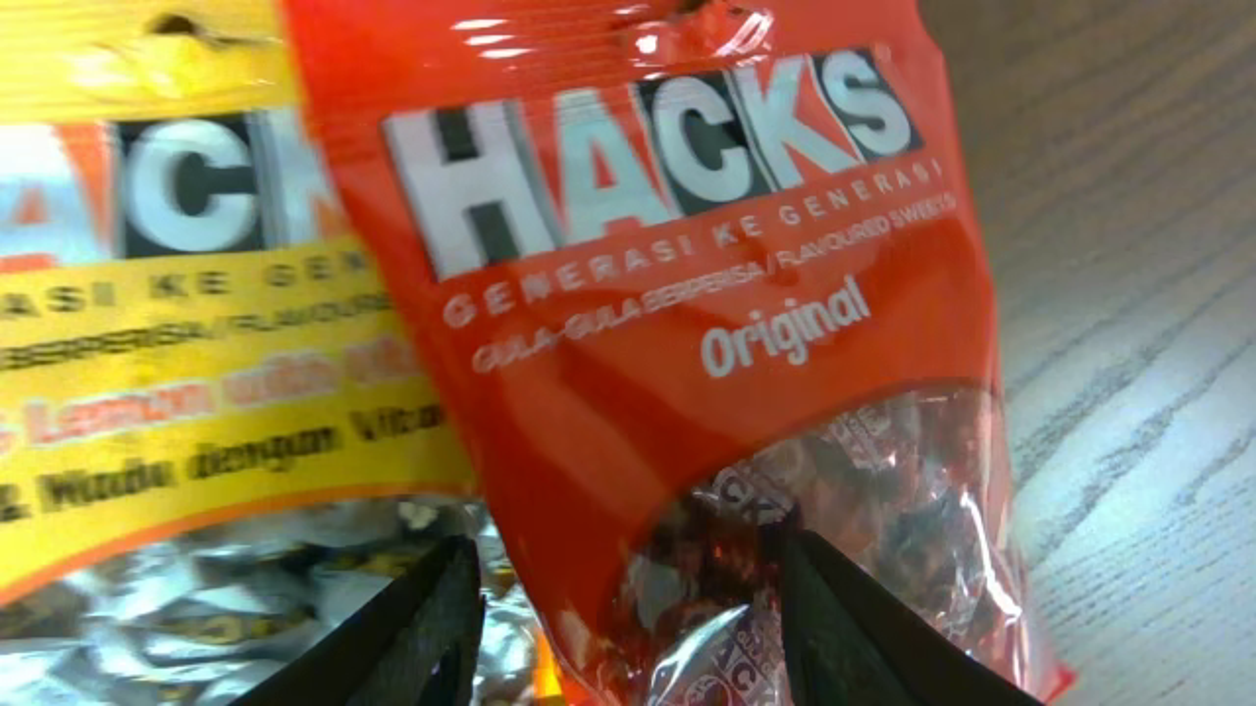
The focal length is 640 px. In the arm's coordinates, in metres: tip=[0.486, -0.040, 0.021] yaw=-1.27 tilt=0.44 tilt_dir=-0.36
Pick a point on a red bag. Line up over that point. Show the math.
Red bag: at (660, 204)
Spot straight below the gripper: (621, 583)
Offset right in the image ~ 0.005 m
Offset up in the image ~ 0.055 m
Image right, in the arm's axes = (cos(yaw), sin(yaw)) = (cos(-1.27), sin(-1.27)) = (0.296, -0.955)
Image up, in the arm's axes = (-sin(yaw), cos(yaw)) = (0.955, 0.296)
Move = offset right * image right + offset up * image up = 0.005 * (0.296, -0.955) + 0.055 * (0.955, 0.296) = (0.054, 0.012) m
Target = tip + move = (0.486, -0.040) + (0.054, 0.012) = (0.540, -0.028) m
Length of the move = sqrt(0.054**2 + 0.012**2) = 0.055 m
Lined up before moving (within 0.02 m)? 0.055 >= 0.02, so no
